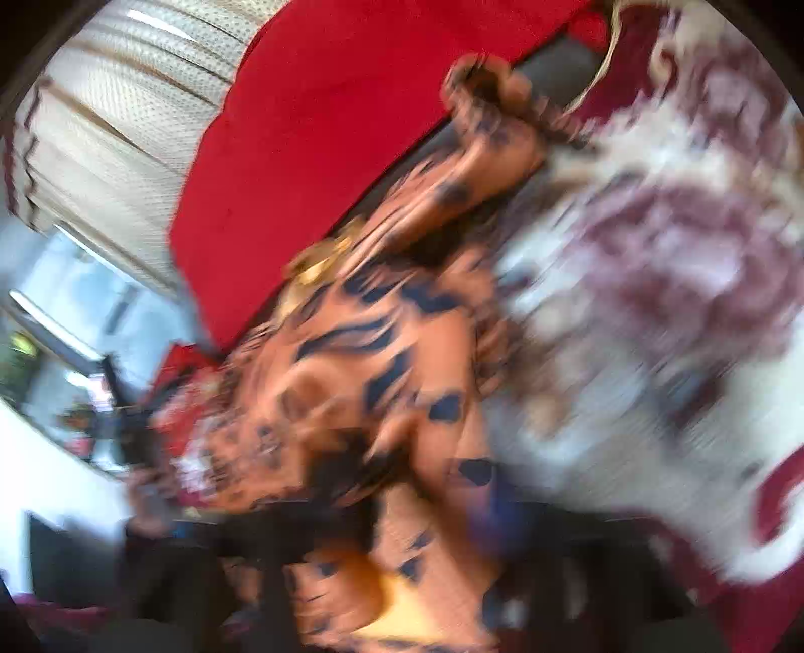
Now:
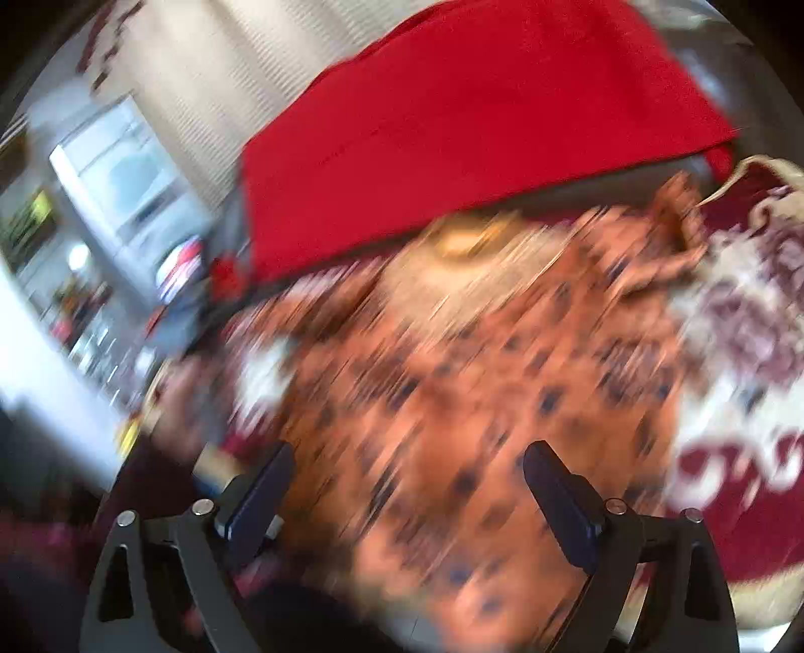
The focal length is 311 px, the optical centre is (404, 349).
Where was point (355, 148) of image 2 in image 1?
[238, 202]
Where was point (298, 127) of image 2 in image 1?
[195, 199]
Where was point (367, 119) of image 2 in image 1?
[236, 170]
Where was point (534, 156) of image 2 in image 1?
[374, 135]
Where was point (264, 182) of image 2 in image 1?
[191, 258]
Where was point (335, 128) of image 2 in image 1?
[219, 189]
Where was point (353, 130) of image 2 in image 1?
[230, 185]
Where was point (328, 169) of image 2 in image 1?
[228, 229]
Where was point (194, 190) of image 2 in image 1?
[148, 281]
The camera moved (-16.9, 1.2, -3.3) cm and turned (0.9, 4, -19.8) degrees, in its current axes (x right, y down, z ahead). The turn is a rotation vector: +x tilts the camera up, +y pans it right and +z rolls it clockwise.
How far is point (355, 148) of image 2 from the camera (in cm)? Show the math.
Match in image 1: (238, 202)
Lens distortion: too large to triangulate
Depth by eye ≈ 58.6 cm
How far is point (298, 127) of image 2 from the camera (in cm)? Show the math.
Match in image 1: (195, 199)
Lens distortion: too large to triangulate
Depth by eye ≈ 66.1 cm
